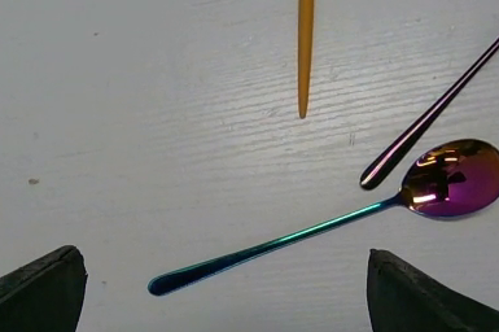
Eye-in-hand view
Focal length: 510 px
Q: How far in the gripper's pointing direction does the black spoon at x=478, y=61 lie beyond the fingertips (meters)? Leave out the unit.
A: 0.159
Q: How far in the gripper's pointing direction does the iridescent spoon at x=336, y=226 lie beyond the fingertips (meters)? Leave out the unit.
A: 0.093
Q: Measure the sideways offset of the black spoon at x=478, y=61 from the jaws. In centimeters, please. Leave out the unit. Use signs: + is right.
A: 13.7
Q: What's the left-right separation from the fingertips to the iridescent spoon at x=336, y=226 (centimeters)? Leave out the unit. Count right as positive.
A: 5.9
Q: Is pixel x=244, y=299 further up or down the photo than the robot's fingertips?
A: down
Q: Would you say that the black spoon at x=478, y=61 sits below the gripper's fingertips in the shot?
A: no
